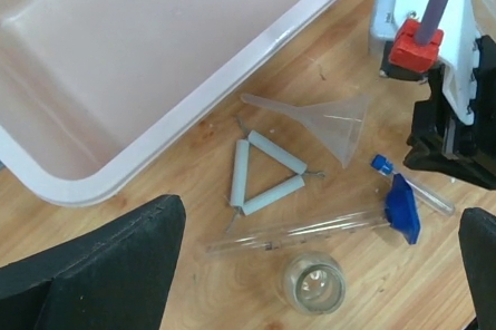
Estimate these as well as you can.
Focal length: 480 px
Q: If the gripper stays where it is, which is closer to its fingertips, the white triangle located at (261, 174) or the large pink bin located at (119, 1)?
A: the white triangle
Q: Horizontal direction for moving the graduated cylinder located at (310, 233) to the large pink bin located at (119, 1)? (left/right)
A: left
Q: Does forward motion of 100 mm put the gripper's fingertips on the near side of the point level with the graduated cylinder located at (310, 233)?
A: yes
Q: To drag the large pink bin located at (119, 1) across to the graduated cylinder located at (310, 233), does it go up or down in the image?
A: down
